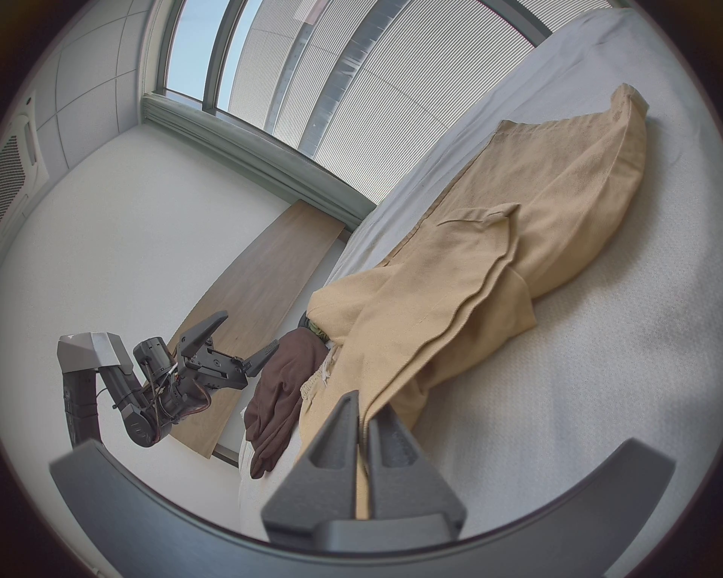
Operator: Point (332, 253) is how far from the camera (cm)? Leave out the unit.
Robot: 123.8
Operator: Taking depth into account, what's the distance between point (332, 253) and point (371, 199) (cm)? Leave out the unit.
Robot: 45.8
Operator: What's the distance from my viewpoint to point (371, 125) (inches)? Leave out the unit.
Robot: 35.9
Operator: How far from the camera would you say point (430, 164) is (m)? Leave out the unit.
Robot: 0.527
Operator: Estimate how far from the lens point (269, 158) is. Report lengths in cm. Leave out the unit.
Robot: 104.3
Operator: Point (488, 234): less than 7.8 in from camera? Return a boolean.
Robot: true
